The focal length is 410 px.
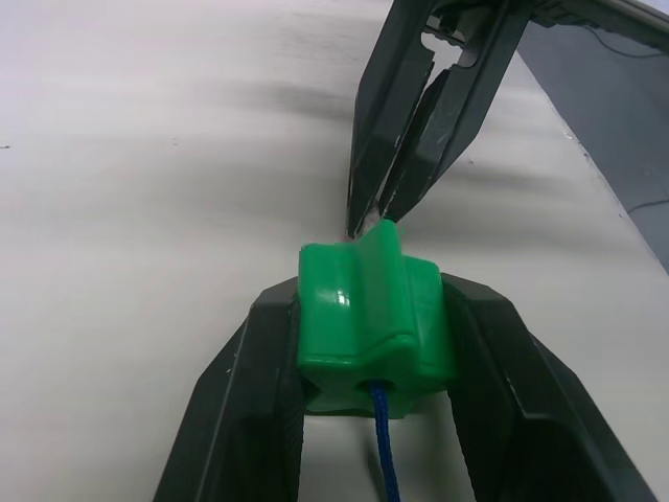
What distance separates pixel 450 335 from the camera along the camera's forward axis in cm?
7.9

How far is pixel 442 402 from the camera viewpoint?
9.4 centimetres

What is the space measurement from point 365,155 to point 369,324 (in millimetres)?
50

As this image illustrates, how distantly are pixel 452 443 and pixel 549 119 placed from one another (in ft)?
0.504

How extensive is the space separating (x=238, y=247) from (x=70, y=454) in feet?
0.197

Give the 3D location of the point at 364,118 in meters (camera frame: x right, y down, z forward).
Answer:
(0.008, -0.034, 0.108)

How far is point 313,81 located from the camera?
181mm

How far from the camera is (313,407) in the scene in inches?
3.32

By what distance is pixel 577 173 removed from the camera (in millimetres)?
158

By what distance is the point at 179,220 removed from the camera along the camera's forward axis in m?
0.121

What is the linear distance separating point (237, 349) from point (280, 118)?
0.113 meters

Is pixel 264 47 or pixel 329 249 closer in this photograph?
pixel 329 249

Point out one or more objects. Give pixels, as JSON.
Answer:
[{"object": "lace", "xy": [386, 451]}]

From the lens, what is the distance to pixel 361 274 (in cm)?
8.4

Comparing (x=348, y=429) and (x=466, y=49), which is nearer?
(x=348, y=429)

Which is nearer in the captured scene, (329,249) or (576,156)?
(329,249)

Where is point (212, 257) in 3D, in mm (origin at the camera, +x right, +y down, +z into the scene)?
(-33, 2, 113)

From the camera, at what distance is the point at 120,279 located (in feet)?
0.348
